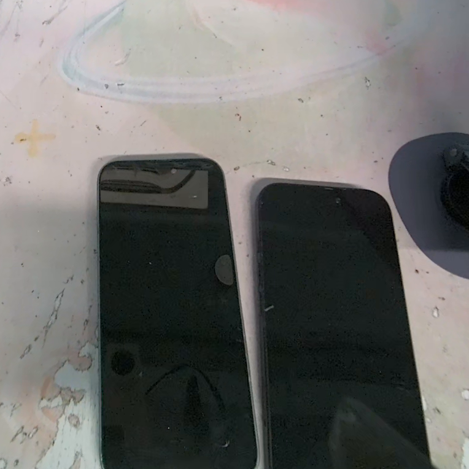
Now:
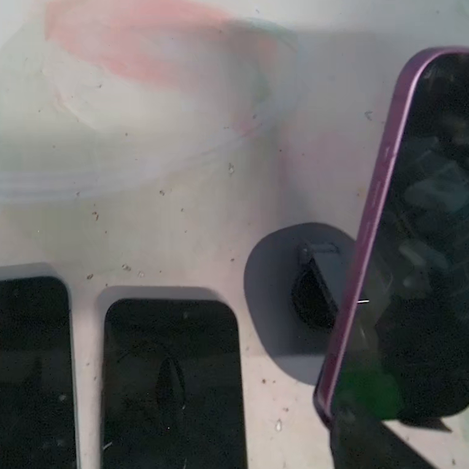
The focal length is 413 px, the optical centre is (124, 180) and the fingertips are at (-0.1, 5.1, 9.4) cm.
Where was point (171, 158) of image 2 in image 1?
[308, 71]
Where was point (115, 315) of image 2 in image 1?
[268, 197]
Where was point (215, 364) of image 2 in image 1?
[372, 247]
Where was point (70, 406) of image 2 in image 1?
[233, 272]
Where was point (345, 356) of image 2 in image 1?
out of view
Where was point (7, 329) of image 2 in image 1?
[169, 199]
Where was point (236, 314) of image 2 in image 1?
[389, 204]
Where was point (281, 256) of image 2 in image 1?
[426, 160]
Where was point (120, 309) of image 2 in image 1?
[273, 191]
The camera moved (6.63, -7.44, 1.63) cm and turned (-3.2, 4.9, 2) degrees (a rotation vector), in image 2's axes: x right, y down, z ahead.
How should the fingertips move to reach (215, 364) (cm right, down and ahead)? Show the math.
In image 1: (372, 247)
Lens distortion: small
Without the rotation = (372, 247) rotated by (3.2, -4.9, -2) degrees = (326, 213)
Parallax in y = 213 − 364 = -151 px
Pixels from centre = 213 − 180 = 33 px
Depth = (focal length × move down − pixels from centre × move ahead) / parallax = (413 × (-7.44) − 33 × 1.63) / (-151) = (-3072.72 − 53.79) / (-151) = -3126.51 / (-151) = 20.7 cm
Right of the camera ≈ 4.6 cm
Down from the camera ≈ 8.6 cm
Offset = (right, down, depth) − fingertips = (4.6, 8.6, 20.7) − (-0.1, 5.1, 9.4) = (4.7, 3.5, 11.3) cm
Is that point where the fingertips would close? no
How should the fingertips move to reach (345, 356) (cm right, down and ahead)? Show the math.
In image 1: out of view, so can't triangulate
Estimated depth ≈ 16.6 cm
Right of the camera ≈ 8.9 cm
Down from the camera ≈ 6.6 cm
Offset = (right, down, depth) − fingertips = (8.9, 6.6, 16.6) − (-0.1, 5.1, 9.4) = (9.0, 1.5, 7.2) cm
Is that point where the fingertips would close? no
